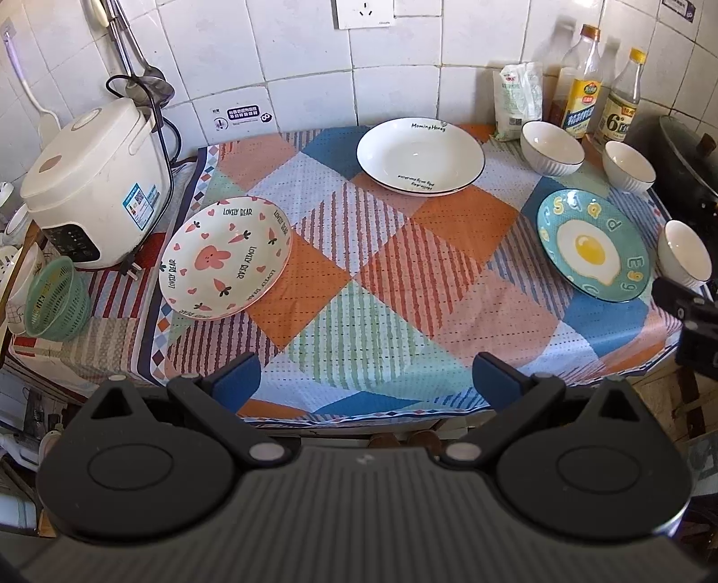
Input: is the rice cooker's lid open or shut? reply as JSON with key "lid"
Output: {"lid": "shut"}
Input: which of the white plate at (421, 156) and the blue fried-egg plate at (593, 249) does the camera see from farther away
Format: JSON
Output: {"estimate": "white plate"}
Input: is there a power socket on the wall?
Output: Yes, at the top.
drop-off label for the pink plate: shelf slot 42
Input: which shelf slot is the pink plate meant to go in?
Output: The pink plate goes in shelf slot 42.
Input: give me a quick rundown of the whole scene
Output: A table with a patchwork-style cloth stands against a white tiled wall, with a few decorated plates spread out on it. A white rice cooker and a green basket are on the left, and bowls, bottles and a small bag are on the right. A dark gripper with two blue-padded fingers is in the foreground.
